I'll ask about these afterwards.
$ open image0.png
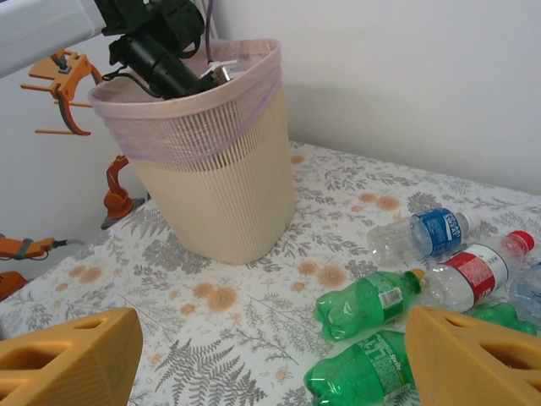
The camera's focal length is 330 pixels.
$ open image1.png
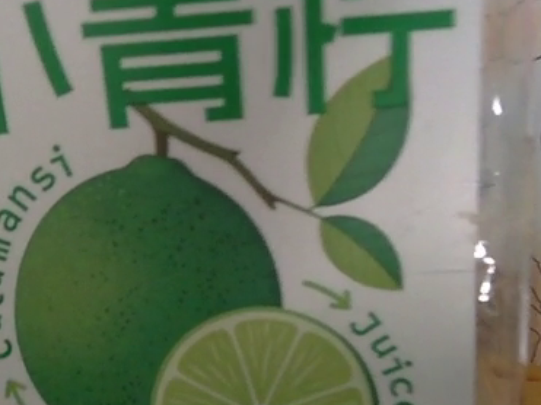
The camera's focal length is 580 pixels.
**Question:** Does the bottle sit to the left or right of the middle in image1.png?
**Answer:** left

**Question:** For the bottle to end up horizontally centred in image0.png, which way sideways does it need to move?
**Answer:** left

